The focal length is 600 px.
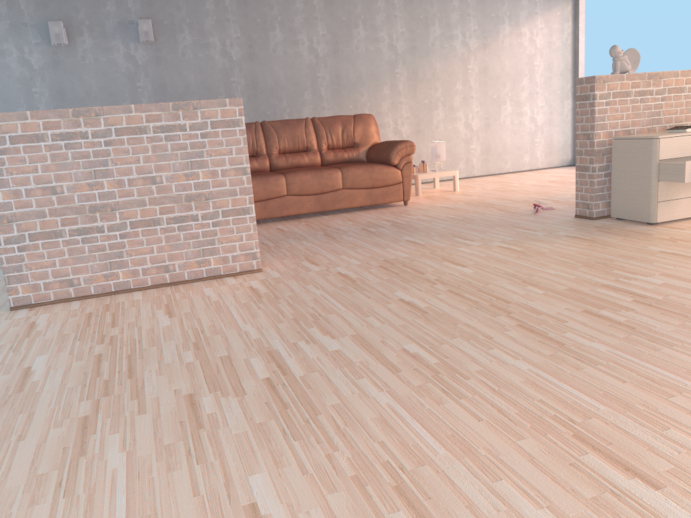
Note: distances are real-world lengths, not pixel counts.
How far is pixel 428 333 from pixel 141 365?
114 cm

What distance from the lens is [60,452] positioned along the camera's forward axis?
1719 millimetres

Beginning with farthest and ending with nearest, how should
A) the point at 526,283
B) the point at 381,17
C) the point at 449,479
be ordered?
the point at 381,17 > the point at 526,283 > the point at 449,479

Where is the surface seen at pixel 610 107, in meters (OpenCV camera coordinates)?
(1.95, -1.12, 4.41)

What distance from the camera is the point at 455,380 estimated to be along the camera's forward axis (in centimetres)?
198

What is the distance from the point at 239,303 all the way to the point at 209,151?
988 millimetres

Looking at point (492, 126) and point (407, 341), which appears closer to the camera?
point (407, 341)

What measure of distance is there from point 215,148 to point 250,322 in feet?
4.09

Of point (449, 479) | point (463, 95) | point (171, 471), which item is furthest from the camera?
point (463, 95)

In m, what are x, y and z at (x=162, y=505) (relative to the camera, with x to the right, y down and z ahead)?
(-0.44, 0.59, 1.43)

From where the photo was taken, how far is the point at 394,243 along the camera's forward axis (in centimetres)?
429

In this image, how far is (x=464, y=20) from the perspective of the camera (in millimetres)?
7828

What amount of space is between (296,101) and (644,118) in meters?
4.06

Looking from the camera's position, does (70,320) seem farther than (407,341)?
Yes

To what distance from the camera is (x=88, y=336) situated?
274 centimetres

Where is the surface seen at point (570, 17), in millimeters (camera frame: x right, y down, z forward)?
(3140, -3376, 8351)

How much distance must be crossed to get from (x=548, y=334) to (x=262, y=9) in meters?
5.91

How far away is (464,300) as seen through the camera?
2831 millimetres

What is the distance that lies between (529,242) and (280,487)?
9.59 feet

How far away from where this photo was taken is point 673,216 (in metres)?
4.20

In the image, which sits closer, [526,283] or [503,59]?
[526,283]

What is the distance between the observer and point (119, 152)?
132 inches

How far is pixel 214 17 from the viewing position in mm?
6800
